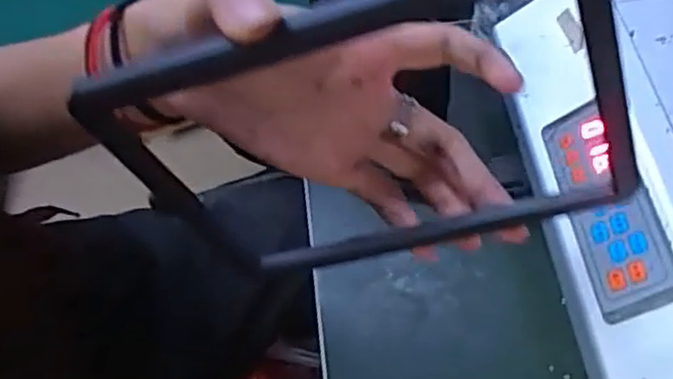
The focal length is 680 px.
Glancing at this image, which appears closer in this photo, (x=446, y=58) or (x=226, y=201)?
(x=446, y=58)

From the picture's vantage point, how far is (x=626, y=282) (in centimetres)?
32.0

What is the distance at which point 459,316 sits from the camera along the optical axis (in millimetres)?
428

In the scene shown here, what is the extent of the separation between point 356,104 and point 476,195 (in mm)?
61

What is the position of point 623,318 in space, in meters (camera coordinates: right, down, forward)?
(0.138, 0.062, 0.317)

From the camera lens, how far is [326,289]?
0.421m

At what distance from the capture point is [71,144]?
390mm

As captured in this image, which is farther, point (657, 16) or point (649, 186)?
point (657, 16)

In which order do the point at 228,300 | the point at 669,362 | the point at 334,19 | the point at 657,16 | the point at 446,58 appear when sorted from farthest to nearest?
1. the point at 228,300
2. the point at 657,16
3. the point at 669,362
4. the point at 446,58
5. the point at 334,19

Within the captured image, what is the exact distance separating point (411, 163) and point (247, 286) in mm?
352

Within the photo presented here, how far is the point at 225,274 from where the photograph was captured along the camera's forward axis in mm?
597

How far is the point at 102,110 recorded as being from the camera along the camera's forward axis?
21.5 centimetres

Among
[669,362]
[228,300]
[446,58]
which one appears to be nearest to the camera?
[446,58]

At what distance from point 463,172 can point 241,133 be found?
92 millimetres

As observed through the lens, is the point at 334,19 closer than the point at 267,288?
Yes

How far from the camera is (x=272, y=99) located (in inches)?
10.61

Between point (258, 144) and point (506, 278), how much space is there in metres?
0.221

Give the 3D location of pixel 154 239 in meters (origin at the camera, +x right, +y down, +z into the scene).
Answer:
(-0.151, 0.041, 0.594)

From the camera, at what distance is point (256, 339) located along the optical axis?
2.160 feet

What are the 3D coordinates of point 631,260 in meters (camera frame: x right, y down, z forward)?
(0.144, 0.035, 0.320)

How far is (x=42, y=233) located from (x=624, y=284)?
1.425 ft

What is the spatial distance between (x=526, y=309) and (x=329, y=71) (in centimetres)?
24.5

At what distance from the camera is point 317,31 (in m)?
0.188
